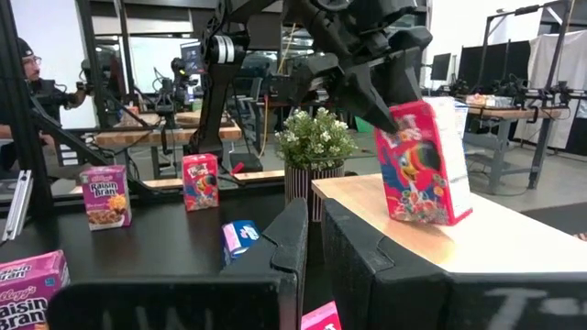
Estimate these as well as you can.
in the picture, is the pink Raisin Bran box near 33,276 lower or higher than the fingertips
lower
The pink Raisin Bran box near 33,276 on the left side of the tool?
yes
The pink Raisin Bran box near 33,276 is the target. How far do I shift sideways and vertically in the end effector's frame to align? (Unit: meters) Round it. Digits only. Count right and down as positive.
-0.25, 0.13
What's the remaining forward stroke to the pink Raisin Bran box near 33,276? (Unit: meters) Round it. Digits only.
0.12
